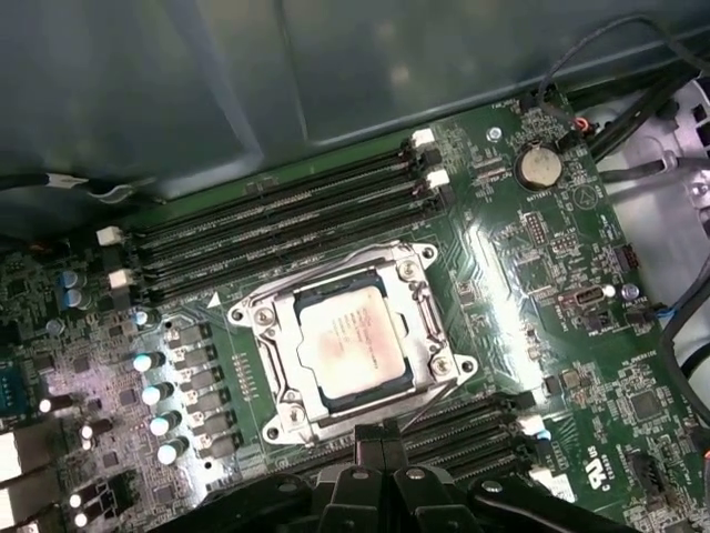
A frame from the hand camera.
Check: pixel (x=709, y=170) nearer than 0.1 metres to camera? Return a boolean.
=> False
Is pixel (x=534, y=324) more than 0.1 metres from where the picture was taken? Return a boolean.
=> True
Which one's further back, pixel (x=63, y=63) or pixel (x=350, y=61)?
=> Pixel (x=350, y=61).
